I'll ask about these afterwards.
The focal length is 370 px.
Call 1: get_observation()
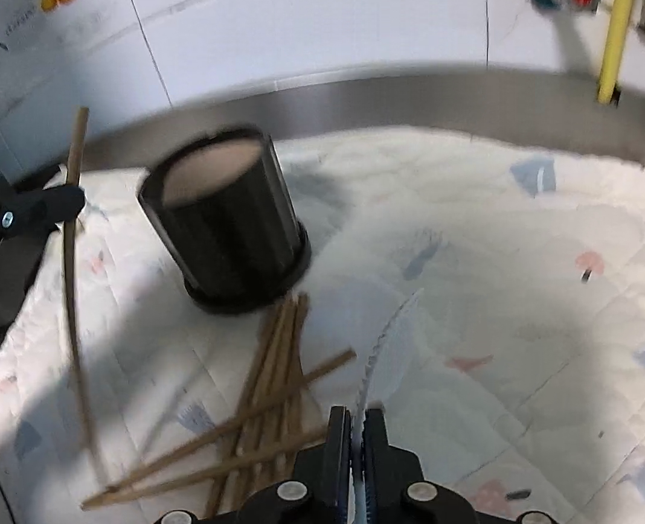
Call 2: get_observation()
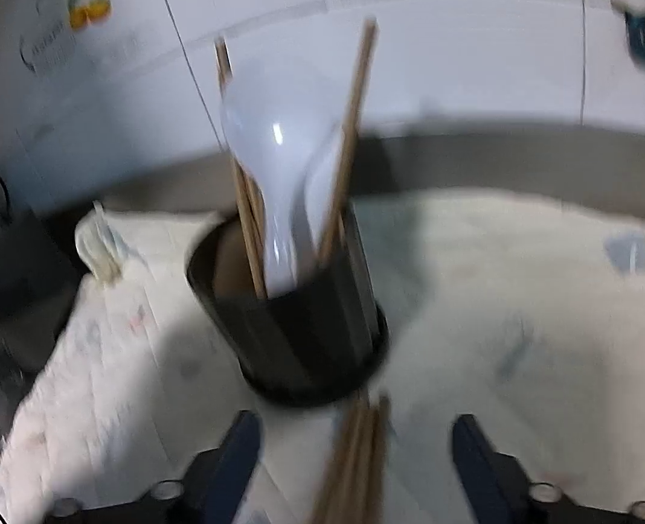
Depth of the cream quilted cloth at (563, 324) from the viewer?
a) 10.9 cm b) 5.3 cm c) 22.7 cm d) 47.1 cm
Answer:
c) 22.7 cm
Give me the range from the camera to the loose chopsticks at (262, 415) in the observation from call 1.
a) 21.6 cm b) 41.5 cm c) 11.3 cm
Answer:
a) 21.6 cm
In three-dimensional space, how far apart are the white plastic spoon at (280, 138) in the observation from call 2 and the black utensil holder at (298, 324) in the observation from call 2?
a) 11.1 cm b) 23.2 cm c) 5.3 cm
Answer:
a) 11.1 cm
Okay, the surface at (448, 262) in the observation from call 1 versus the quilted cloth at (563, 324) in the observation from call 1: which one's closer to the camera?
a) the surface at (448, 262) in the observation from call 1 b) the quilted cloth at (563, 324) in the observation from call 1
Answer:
b) the quilted cloth at (563, 324) in the observation from call 1
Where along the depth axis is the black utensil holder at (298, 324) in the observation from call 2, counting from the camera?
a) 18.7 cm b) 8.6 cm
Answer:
a) 18.7 cm
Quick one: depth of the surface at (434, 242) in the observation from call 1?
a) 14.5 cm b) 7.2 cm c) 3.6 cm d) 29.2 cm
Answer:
d) 29.2 cm
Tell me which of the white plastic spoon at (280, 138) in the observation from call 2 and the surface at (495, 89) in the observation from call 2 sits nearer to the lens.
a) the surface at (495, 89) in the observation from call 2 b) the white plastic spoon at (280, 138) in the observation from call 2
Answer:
b) the white plastic spoon at (280, 138) in the observation from call 2
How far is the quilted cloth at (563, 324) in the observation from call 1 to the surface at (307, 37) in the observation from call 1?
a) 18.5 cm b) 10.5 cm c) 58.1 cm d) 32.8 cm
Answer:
d) 32.8 cm
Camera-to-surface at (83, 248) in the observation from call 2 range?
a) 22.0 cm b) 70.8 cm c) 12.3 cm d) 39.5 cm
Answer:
d) 39.5 cm
